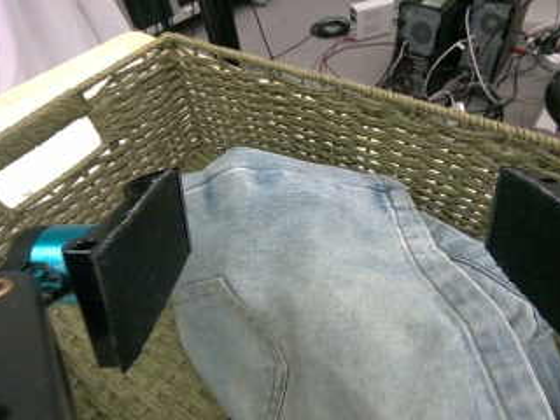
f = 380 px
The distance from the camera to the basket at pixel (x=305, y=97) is two hundred sixty-five millimetres.
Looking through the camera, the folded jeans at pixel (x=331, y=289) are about one hundred seventy-one millimetres away.
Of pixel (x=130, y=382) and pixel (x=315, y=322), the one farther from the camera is pixel (x=130, y=382).
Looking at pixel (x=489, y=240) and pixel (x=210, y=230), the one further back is pixel (x=210, y=230).
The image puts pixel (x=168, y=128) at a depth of three hundred forty-nine millimetres.
